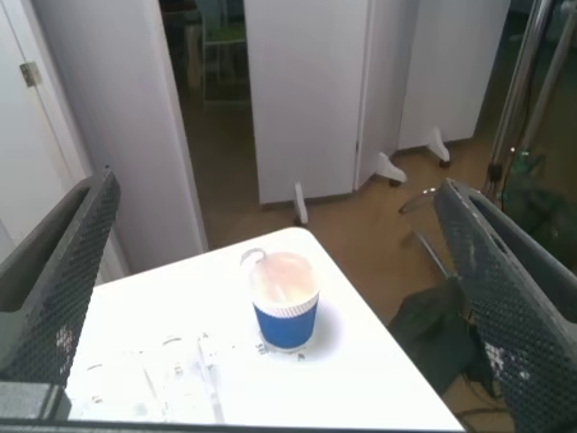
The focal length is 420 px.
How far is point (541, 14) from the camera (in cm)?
74.6
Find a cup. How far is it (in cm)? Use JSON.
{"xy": [284, 285], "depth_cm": 41.4}
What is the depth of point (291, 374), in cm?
42.4
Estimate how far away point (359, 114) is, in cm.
153.9
